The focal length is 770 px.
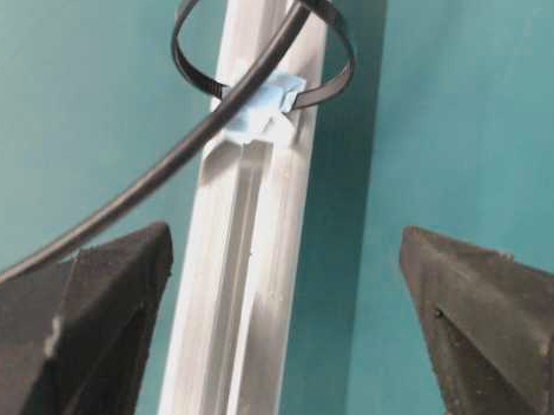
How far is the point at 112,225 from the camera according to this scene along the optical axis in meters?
0.225

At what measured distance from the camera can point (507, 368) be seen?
10.4 cm

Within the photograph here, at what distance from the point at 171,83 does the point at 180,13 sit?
8.2cm

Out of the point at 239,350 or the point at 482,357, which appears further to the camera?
the point at 239,350

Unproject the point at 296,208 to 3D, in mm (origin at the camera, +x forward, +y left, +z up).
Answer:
(202, -5, 0)

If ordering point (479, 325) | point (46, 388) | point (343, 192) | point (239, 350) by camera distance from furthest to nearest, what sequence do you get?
1. point (343, 192)
2. point (239, 350)
3. point (479, 325)
4. point (46, 388)

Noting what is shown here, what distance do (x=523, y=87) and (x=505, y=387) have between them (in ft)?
0.489

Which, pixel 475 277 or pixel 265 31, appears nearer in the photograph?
pixel 475 277

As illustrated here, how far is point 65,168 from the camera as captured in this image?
0.756ft

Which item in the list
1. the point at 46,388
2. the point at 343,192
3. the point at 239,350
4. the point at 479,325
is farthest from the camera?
the point at 343,192

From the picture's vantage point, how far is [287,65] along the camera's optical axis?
8.25 inches

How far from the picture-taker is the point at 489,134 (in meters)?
0.244

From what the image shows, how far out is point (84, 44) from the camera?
244 mm

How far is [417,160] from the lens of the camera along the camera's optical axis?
0.787ft

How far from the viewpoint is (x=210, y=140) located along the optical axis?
0.209m

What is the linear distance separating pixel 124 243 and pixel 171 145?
10.6 cm

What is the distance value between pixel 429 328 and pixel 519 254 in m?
0.107

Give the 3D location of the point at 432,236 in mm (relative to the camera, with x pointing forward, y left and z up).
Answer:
(140, -28, -5)

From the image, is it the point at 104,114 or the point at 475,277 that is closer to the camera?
the point at 475,277

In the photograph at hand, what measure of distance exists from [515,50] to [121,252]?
0.175 meters

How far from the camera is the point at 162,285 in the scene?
0.480 ft

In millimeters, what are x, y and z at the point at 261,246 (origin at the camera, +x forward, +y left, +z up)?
(205, 4, -11)

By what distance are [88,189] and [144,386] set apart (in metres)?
0.061
